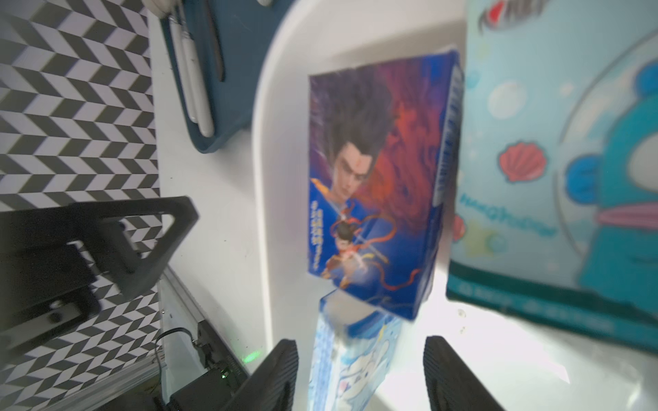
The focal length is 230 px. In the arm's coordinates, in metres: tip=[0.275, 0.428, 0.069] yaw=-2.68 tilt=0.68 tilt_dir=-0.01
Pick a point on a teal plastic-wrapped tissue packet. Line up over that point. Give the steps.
Teal plastic-wrapped tissue packet: pixel (556, 226)
Spot straight below the gripper: (350, 345)
Gap right in the picture ≈ 0.055 m
Gap up in the picture ≈ 0.054 m
Picture right, in the arm's axes = (cos(yaw), sin(yaw)) = (cos(-2.68), sin(-2.68)) = (-0.895, -0.445)
Picture up, in the arm's axes = (-sin(yaw), cos(yaw)) = (0.445, -0.895)
Move = gap right × picture right + gap up × picture up = 0.055 × (-0.895, -0.445) + 0.054 × (0.445, -0.895) = (-0.025, -0.073) m
Goal = tip + move = (0.275, 0.428) + (-0.025, -0.073) = (0.250, 0.355) m
Distance to move = √((-0.025)² + (-0.073)²) = 0.077 m
Already lined up (within 0.02 m)? 0.077 ≥ 0.02, so no
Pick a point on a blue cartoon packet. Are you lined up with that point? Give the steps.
Blue cartoon packet: pixel (385, 109)
Spot straight below the gripper: (350, 345)
Gap right in the picture ≈ 0.013 m
Gap up in the picture ≈ 0.083 m
Picture right, in the arm's axes = (cos(yaw), sin(yaw)) = (cos(-2.68), sin(-2.68)) = (-0.895, -0.445)
Picture up, in the arm's axes = (-sin(yaw), cos(yaw)) = (0.445, -0.895)
Move = gap right × picture right + gap up × picture up = 0.013 × (-0.895, -0.445) + 0.083 × (0.445, -0.895) = (0.025, -0.080) m
Goal = tip + move = (0.275, 0.428) + (0.025, -0.080) = (0.300, 0.348) m
Distance to move = √(0.025² + (-0.080)²) = 0.084 m
Lined up (within 0.02 m)? 0.084 ≥ 0.02, so no
